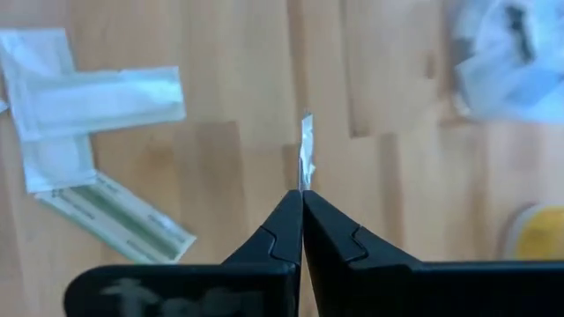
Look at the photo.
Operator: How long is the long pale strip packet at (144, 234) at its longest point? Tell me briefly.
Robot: About 7.7 cm, I think.
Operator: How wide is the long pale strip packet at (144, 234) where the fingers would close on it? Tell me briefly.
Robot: Roughly 3.3 cm.
